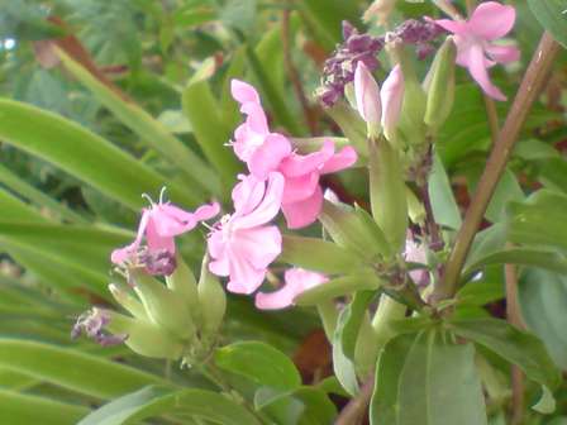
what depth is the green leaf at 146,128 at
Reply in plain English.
Looks like 44.4 centimetres.

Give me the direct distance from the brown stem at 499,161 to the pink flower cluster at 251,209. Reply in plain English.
Around 5.5 centimetres, point to point.

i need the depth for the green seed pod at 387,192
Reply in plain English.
29.4 centimetres from the camera.

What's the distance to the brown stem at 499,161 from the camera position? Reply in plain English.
It's roughly 31.1 centimetres from the lens.

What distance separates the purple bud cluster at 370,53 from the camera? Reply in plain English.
Close to 29.8 centimetres.

